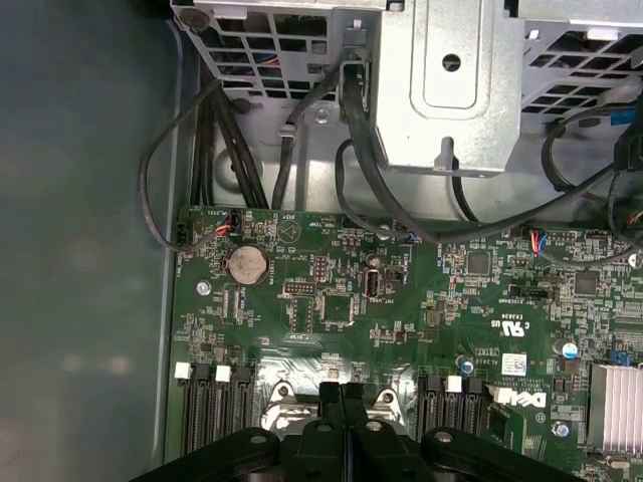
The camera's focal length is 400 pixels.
Between the surface at (436, 328) and the surface at (611, 451), what's the distance, in inches? Answer in a sentence.
My estimate is 4.4 inches.
how far apart the surface at (93, 126) and the surface at (192, 284)
[inches] Tell me briefly.
Close to 3.9 inches.
Camera-wise, the surface at (492, 113) or the surface at (436, 328), which is closer? Answer in a sentence.
The surface at (492, 113) is closer.
